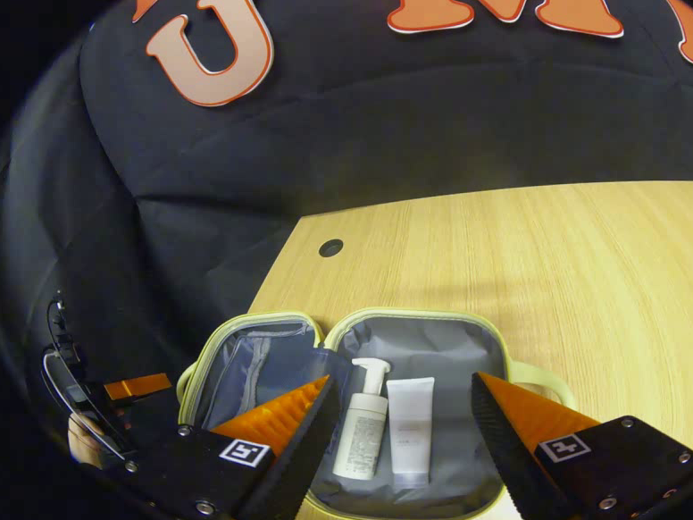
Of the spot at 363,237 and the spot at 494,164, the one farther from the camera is the spot at 363,237.
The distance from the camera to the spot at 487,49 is 26.6 centimeters.
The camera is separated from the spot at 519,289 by 37.0 centimeters.
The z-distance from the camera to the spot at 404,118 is 41.3 centimeters.
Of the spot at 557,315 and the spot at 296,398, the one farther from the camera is the spot at 557,315.
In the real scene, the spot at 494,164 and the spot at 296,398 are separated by 53.0 centimeters, point to point.
